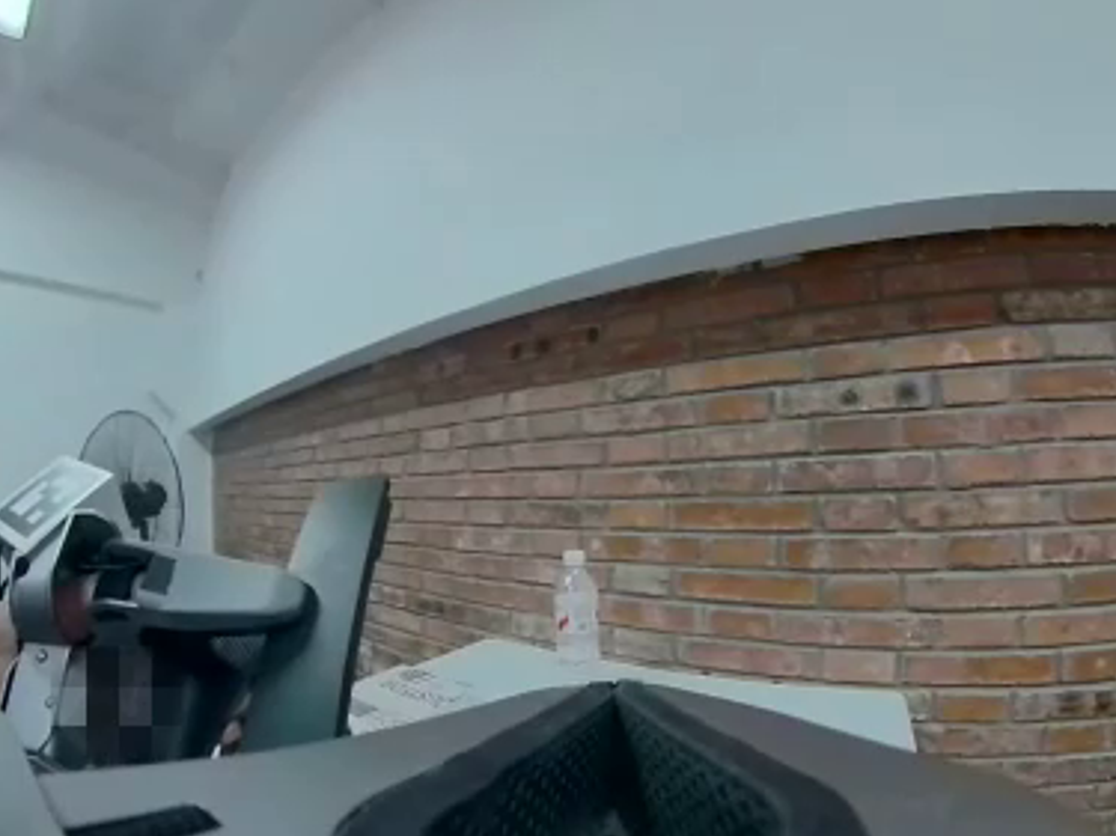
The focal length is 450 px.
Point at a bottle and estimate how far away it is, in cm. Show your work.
Position in the image: (572, 629)
Endpoints: (577, 551), (577, 661)
Size in the image = 661 - 551 = 110 px
Physical size ~ 17.3 cm
Depth = focal length * physical size / size in the image = 450 * 17.3 / 110 = 70.8 cm
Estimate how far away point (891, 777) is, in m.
0.062
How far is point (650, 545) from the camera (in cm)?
78.7
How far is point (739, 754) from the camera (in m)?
0.074
